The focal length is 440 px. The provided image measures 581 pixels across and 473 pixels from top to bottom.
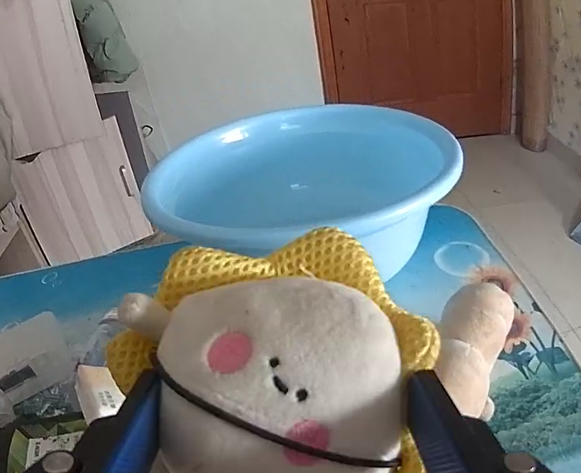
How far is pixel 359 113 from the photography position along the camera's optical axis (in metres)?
0.42

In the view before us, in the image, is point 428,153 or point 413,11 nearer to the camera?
point 428,153

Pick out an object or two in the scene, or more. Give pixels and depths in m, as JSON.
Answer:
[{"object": "white plush toy", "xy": [280, 385], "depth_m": 0.098}]

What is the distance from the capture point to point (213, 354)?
0.338ft

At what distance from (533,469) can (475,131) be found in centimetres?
201.8

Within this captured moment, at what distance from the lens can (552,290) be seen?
1.02m

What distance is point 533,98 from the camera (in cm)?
158.7

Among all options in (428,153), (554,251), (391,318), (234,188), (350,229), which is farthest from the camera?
(554,251)

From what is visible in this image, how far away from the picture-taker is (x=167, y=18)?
1.45 meters

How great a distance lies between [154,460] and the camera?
99mm

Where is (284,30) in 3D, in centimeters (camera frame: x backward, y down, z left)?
(-154.1, -78.8, 2.4)

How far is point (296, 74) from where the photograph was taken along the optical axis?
1.64 metres

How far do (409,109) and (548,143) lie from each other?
646 millimetres

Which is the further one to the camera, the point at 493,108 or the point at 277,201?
the point at 493,108

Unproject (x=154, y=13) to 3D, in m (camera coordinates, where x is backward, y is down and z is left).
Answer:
(-1.434, -0.844, 0.508)

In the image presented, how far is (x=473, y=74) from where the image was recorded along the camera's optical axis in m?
1.69

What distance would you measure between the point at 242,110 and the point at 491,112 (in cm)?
111.7

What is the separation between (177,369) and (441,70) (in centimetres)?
185.8
